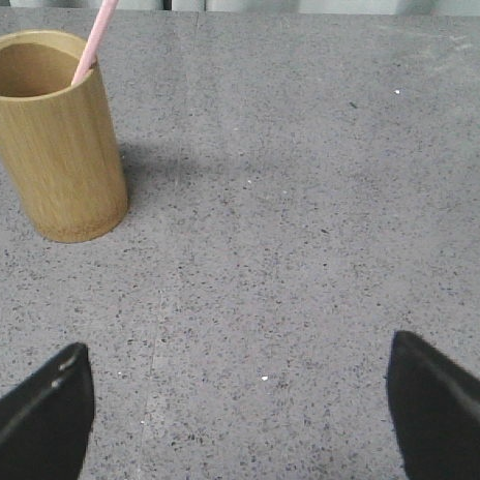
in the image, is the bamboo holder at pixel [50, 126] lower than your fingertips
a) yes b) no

b

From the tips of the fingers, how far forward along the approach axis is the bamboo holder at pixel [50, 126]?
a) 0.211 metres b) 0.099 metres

a

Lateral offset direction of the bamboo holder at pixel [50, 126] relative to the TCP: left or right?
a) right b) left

b

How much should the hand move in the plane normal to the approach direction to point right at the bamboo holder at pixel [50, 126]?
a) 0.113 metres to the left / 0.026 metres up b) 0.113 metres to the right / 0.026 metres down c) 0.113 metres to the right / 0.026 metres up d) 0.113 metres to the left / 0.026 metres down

a

